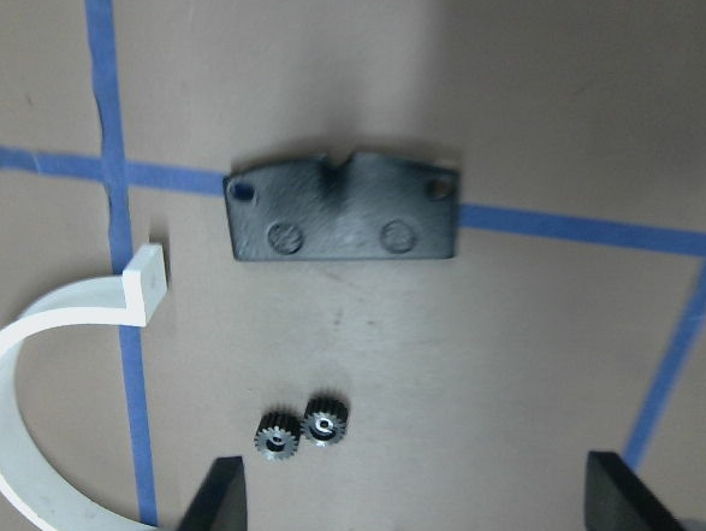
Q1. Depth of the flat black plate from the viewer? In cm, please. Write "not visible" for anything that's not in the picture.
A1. 19.3

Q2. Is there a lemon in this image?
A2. No.

